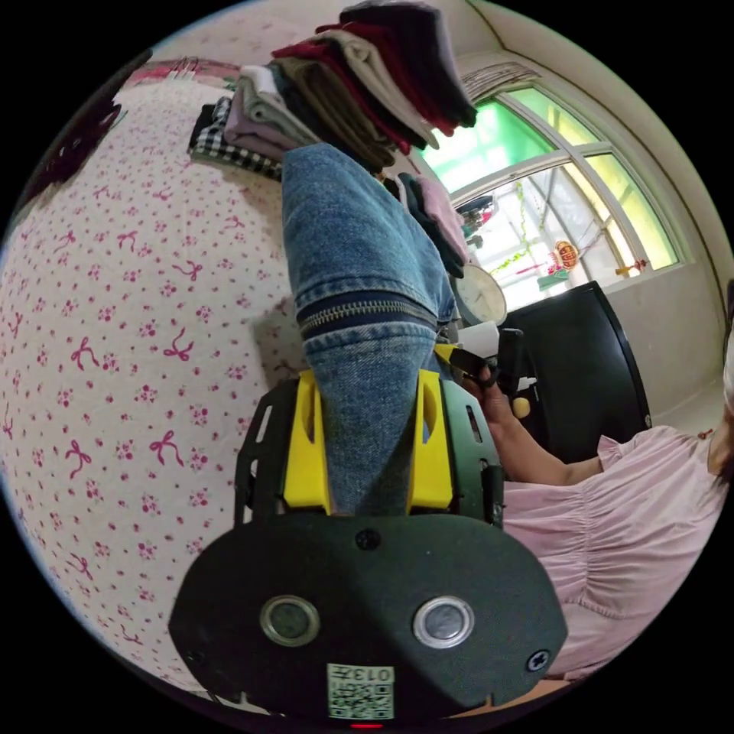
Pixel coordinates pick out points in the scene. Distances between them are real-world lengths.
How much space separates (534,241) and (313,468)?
4437 mm

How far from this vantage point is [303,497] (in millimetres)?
61

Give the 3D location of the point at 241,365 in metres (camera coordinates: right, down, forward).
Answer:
(-0.147, -0.008, 0.222)

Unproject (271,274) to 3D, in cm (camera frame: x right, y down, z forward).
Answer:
(-14.6, -14.4, 27.9)

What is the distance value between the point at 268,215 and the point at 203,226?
0.131 metres

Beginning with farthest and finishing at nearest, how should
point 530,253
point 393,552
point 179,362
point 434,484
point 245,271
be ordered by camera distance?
point 530,253, point 245,271, point 179,362, point 434,484, point 393,552

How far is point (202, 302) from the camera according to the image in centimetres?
19.6

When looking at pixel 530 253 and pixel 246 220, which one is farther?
pixel 530 253

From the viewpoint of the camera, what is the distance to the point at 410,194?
1.966ft

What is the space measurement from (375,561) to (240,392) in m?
0.227

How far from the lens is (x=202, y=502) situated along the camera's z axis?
0.487 feet

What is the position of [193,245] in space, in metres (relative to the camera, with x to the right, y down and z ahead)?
(-0.225, -0.161, 0.190)

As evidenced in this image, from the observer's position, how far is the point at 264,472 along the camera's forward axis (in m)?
0.066

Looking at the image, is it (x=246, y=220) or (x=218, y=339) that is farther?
(x=246, y=220)

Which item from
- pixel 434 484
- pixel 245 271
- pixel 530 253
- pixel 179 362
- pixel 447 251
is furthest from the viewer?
pixel 530 253

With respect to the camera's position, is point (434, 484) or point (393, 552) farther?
point (434, 484)

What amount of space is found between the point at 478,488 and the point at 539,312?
4.043ft

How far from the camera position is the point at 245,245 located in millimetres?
252

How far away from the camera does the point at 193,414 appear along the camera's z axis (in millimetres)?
168

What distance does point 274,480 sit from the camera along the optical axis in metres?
0.064

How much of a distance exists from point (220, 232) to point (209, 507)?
342 mm

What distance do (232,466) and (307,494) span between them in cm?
18.4

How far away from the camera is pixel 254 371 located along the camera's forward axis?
233 millimetres
